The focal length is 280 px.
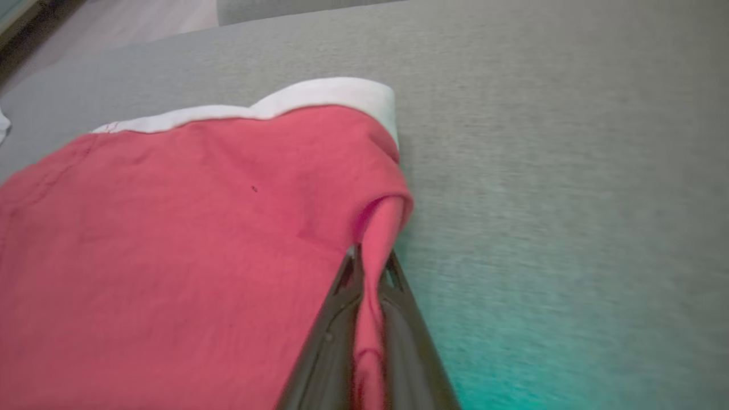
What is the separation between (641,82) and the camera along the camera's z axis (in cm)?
16.4

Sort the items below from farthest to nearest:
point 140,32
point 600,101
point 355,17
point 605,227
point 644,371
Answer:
point 140,32 → point 355,17 → point 600,101 → point 605,227 → point 644,371

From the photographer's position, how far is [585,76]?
0.17m

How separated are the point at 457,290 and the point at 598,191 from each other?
0.276 feet

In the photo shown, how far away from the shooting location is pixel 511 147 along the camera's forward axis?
6.01 inches

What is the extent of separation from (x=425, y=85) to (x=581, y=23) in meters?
0.13

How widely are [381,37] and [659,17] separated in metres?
0.21

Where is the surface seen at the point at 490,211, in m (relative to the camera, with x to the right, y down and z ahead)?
(0.061, 0.003, 0.136)

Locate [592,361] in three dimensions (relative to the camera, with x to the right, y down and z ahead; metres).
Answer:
(0.085, 0.058, 0.103)

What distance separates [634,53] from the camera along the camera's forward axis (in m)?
0.18

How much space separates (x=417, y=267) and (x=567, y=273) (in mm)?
62

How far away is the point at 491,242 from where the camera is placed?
0.13 meters

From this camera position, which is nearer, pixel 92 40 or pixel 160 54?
pixel 160 54

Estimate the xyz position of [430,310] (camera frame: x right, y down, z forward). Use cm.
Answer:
(2.8, 4.5, 12.1)

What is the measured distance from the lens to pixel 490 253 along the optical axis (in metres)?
0.13

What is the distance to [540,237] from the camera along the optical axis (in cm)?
12.7

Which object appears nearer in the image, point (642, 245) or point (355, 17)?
point (642, 245)

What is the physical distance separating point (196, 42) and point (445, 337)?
0.36 meters

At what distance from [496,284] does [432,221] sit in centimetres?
3.9

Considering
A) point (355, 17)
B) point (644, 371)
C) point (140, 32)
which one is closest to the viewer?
point (644, 371)

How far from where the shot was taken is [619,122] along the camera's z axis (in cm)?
15.1

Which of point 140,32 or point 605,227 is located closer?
point 605,227

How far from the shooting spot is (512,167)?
0.480ft
